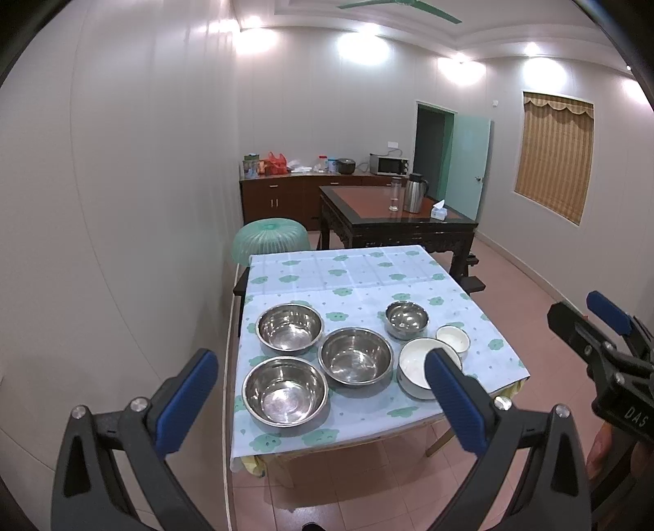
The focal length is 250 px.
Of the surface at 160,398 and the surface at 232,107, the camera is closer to the surface at 160,398.
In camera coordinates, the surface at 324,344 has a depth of 58.5 cm.
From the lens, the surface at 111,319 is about 39.4 cm away.
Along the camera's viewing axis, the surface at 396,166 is 312.1 cm out.
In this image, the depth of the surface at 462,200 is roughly 351.8 cm.
